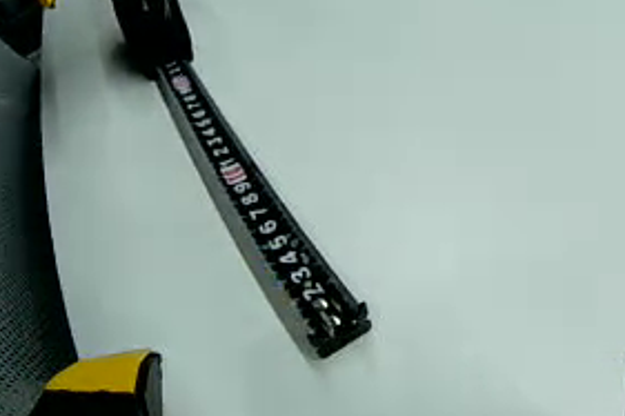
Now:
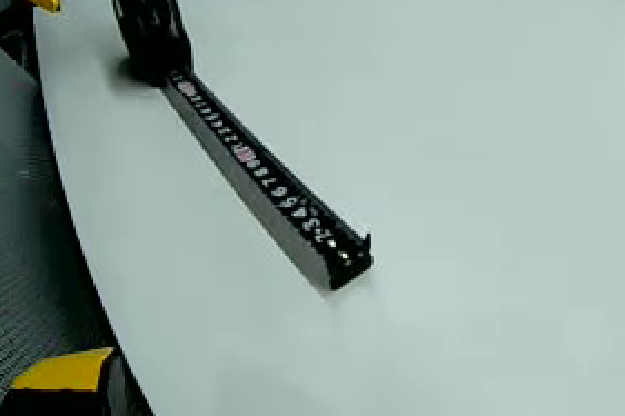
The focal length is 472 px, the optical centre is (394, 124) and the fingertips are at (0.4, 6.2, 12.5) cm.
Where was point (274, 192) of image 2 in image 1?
[262, 227]
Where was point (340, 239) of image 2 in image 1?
[332, 298]
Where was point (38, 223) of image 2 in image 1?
[23, 253]
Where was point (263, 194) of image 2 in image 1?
[248, 230]
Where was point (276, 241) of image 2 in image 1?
[260, 285]
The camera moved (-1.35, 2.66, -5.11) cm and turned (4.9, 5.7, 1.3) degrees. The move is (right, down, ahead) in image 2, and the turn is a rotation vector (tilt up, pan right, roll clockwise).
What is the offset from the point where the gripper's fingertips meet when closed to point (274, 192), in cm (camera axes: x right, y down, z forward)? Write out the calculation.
In image 1: (262, 227)
Lens distortion: small
With the camera's turn undone = (262, 227) rotated by (-4.9, -5.7, -1.3) degrees = (209, 278)
Shift in y = 278 - 192 = 86 px
Pixels from centre = 278 - 124 = 154 px
Depth = (focal length * move down - pixels from centre * move ahead) / shift = (472 * 2.66 - 154 * (-5.11)) / 86 = (1255.52 - (-786.94)) / 86 = 2042.46 / 86 = 23.7 cm
Right of the camera ~ -6.2 cm
Down from the camera ~ 3.5 cm
Offset = (right, down, depth) - fingertips = (-6.2, 3.5, 23.7) - (0.4, 6.2, 12.5) = (-6.6, -2.7, 11.2) cm
Between the fingers? no
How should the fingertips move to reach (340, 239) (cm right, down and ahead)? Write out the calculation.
In image 1: (332, 298)
Lens distortion: small
With the camera's turn undone = (332, 298) rotated by (-4.9, -5.7, -1.3) degrees = (285, 351)
Shift in y = 351 - 239 = 112 px
Pixels from centre = 351 - 124 = 227 px
Depth = (focal length * move down - pixels from centre * move ahead) / shift = (472 * 2.66 - 227 * (-5.11)) / 112 = (1255.52 - (-1159.97)) / 112 = 2415.49 / 112 = 21.6 cm
Right of the camera = (x - centre x) * depth / focal length = (340 - 394) * 21.6 / 472 = -2.5 cm
Down from the camera = (y - centre y) * depth / focal length = (239 - 124) * 21.6 / 472 = 5.3 cm
Offset = (right, down, depth) - fingertips = (-2.5, 5.3, 21.6) - (0.4, 6.2, 12.5) = (-2.9, -0.9, 9.1) cm
Between the fingers? no
